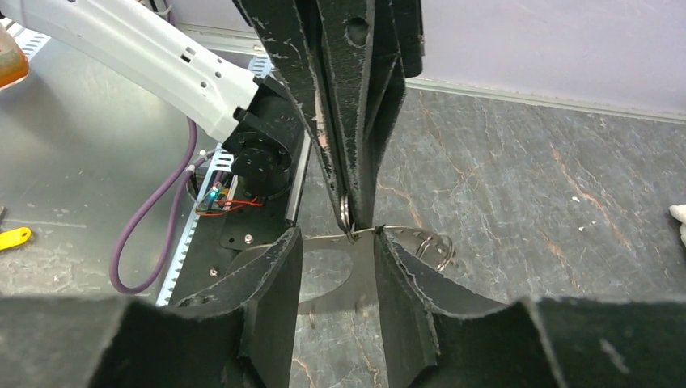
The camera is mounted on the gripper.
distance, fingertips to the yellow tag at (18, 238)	440 millimetres
